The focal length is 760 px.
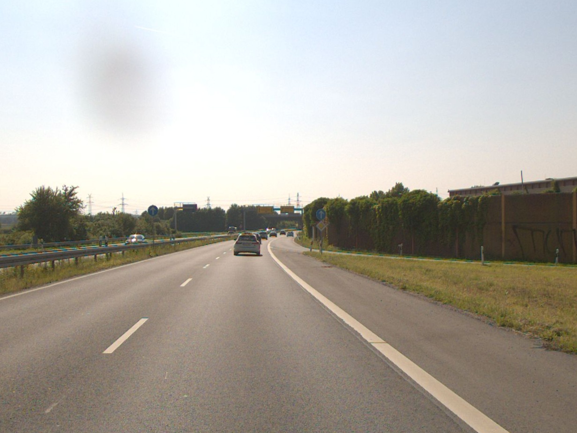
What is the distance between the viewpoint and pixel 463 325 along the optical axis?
1304 centimetres

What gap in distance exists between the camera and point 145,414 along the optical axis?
20.9ft

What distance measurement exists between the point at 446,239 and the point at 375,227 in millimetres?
11816

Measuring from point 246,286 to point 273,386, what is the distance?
14.2m

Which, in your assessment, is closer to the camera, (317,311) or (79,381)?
(79,381)

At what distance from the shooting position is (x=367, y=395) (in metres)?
7.29

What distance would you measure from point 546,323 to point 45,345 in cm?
802

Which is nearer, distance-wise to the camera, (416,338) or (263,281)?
(416,338)

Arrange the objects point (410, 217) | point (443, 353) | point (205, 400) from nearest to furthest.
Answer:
1. point (205, 400)
2. point (443, 353)
3. point (410, 217)

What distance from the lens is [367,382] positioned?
789cm

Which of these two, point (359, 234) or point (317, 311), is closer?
point (317, 311)

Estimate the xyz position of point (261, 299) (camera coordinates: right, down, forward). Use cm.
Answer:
(-63, 184, 1754)

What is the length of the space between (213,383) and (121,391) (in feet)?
3.24

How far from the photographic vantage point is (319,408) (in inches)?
264

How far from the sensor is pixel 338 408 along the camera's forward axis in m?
6.73

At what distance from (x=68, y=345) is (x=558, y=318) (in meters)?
9.67

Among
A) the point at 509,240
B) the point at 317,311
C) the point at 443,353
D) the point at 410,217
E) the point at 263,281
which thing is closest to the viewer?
the point at 443,353

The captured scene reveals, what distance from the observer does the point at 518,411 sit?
668cm

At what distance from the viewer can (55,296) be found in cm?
1713

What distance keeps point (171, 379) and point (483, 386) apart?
10.5 feet

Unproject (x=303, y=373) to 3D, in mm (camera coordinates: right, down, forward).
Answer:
(160, 1648, 8316)

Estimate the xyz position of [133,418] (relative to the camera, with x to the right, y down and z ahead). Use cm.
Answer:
(-128, 160, 620)

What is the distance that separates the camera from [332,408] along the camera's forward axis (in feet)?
21.8
